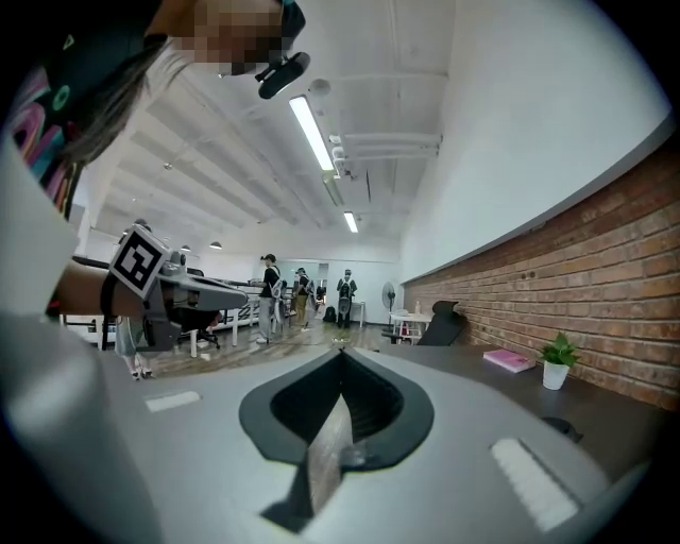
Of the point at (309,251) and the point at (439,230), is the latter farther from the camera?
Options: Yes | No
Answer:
No
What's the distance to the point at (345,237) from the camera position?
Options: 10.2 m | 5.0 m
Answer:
5.0 m
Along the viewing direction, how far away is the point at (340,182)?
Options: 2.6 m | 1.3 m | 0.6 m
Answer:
2.6 m
